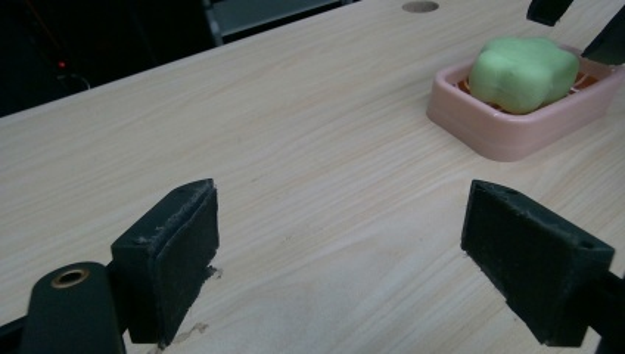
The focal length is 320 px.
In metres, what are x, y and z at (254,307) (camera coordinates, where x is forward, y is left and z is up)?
(0.173, 0.032, -0.071)

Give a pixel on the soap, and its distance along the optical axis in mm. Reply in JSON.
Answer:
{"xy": [524, 71], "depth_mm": 211}

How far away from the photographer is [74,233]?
0.731 ft

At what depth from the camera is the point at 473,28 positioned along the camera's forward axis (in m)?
0.37

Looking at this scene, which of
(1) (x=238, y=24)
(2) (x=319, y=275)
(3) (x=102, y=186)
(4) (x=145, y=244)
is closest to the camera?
(4) (x=145, y=244)

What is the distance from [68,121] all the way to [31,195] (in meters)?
0.10

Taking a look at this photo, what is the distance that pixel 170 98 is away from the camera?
335mm

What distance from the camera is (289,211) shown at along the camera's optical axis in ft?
0.71

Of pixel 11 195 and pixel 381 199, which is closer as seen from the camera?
pixel 381 199

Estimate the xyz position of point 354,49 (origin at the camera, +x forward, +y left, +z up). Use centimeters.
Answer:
(36.6, -4.8, 14.7)

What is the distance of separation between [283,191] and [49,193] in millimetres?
192

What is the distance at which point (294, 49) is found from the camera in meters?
0.38

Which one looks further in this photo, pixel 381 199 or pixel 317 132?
pixel 317 132

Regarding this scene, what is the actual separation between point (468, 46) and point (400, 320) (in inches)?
12.10

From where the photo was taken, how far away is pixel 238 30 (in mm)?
1324

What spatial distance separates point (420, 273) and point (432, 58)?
0.25 m

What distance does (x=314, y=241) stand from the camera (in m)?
0.20

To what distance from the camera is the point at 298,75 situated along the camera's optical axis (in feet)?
1.11
